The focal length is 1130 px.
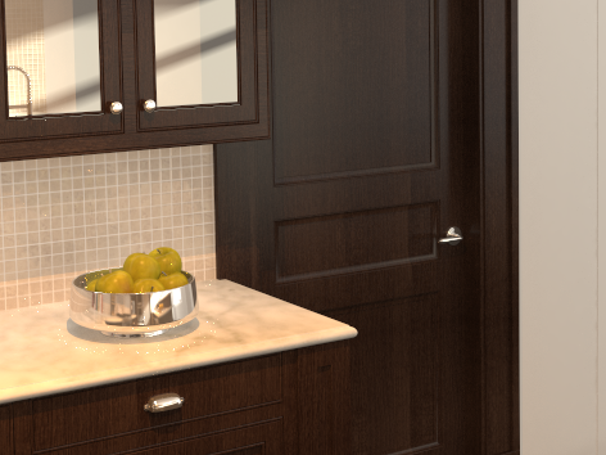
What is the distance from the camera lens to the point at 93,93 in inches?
106

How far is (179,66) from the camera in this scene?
2808 mm

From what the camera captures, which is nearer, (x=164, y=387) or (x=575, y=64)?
(x=164, y=387)

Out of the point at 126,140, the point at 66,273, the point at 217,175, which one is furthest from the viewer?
the point at 217,175

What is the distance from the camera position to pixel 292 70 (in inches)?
136

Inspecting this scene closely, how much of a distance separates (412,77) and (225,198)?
0.85m

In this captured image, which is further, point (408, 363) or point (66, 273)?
point (408, 363)

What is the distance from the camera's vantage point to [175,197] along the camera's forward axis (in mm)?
3190

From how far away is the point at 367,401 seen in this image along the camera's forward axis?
12.5 feet

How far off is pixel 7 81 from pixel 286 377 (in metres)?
0.96

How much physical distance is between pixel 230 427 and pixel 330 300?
103 centimetres

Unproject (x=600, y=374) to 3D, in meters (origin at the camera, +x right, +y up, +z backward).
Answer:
(1.05, -0.51, -4.27)

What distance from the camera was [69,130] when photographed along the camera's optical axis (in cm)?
266

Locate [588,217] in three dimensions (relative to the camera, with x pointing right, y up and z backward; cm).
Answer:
(99, 4, -414)

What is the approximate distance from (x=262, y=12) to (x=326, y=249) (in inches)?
38.1

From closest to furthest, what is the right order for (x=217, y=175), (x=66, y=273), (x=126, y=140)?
(x=126, y=140) < (x=66, y=273) < (x=217, y=175)

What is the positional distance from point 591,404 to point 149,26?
92.2 inches

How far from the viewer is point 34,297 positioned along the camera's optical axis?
299 centimetres

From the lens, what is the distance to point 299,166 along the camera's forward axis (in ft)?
11.6

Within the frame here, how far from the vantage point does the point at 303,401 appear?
277 centimetres

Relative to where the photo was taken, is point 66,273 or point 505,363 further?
point 505,363

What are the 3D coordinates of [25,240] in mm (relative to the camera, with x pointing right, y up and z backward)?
(-733, -38, -2955)

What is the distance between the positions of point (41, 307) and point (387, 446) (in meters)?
1.41
